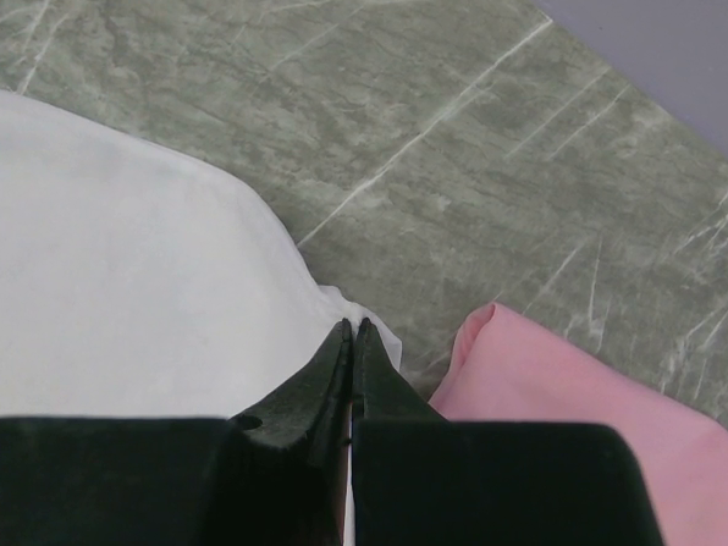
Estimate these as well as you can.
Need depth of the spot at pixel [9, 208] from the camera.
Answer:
227 millimetres.
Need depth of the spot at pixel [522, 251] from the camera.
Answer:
274 millimetres.
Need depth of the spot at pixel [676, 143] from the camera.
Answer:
295 millimetres.
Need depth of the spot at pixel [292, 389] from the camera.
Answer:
93 millimetres.
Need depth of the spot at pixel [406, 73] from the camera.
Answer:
264 millimetres.
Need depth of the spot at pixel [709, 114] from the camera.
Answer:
291 millimetres.
